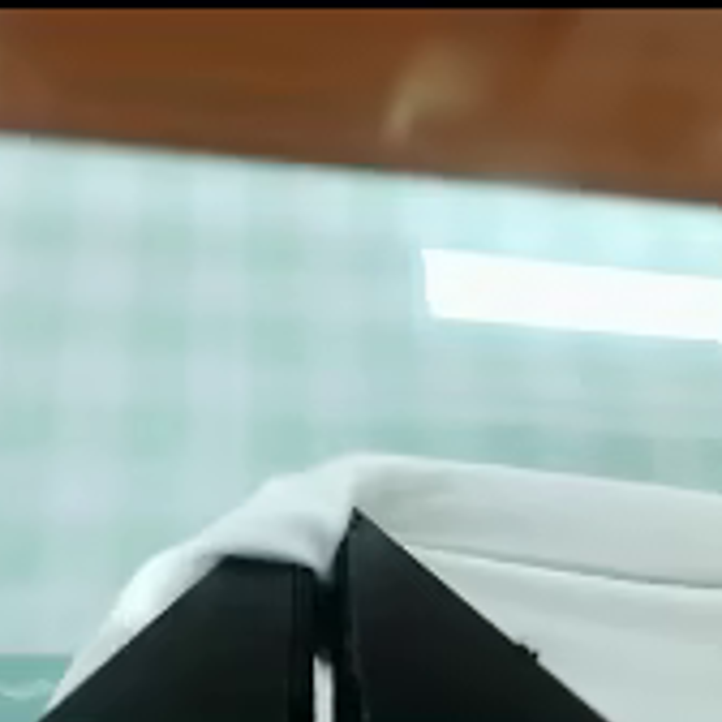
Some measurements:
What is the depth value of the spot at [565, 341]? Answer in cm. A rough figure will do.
73
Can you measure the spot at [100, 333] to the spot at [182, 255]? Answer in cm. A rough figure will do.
8
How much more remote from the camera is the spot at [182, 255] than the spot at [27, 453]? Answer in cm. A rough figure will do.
10
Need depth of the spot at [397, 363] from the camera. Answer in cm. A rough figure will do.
69
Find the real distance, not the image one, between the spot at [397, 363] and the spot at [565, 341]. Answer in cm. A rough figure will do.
13
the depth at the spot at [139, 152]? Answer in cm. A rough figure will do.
74
